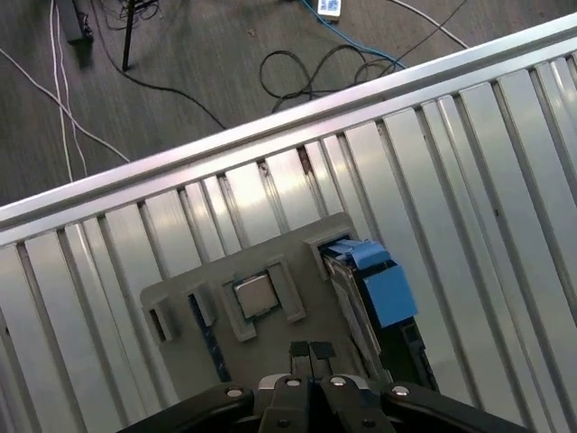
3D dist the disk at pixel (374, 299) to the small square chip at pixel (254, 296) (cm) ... 16
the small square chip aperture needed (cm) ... 3
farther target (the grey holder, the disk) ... grey holder
